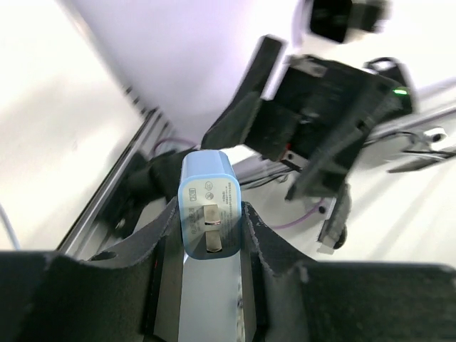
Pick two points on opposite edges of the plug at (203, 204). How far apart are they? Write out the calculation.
True size ~ 2.7 cm
Endpoints: (180, 207), (240, 201)
Apparent size = sqrt((240 - 180)**2 + (207 - 201)**2) = 60 px
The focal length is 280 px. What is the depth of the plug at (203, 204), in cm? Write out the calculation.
Distance from the camera = focal length * true size / apparent size = 280 * 2.7 / 60 = 12.6 cm
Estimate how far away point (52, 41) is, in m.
0.474
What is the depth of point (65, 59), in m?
0.488
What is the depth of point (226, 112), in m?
0.216
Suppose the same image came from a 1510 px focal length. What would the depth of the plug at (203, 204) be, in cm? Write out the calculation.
Distance from the camera = focal length * true size / apparent size = 1510 * 2.7 / 60 = 68.0 cm
